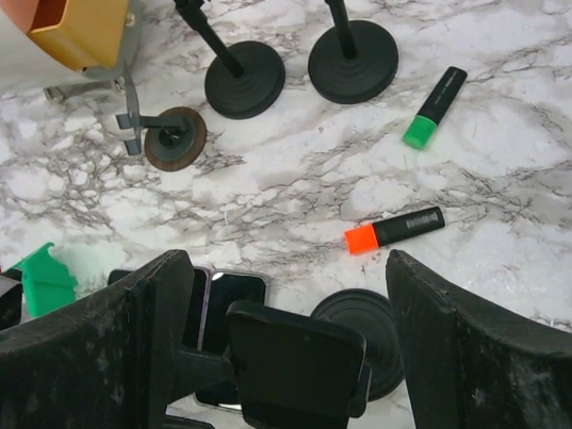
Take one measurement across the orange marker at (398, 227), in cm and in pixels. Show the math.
Physical size ≈ 10.4 cm
Opposite edges: (346, 244), (441, 214)
Size in pixels = √((441 - 346)² + (244 - 214)²) = 100 px
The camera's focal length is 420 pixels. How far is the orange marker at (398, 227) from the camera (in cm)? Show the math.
Distance from the camera = focal length · physical size / size in pixels = 420 · 10.4 / 100 = 43.7 cm
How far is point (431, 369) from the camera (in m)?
0.10
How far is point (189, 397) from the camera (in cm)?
47.0
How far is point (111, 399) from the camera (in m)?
0.09
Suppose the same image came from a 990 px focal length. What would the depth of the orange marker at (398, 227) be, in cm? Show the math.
Distance from the camera = focal length · physical size / size in pixels = 990 · 10.4 / 100 = 103.0 cm
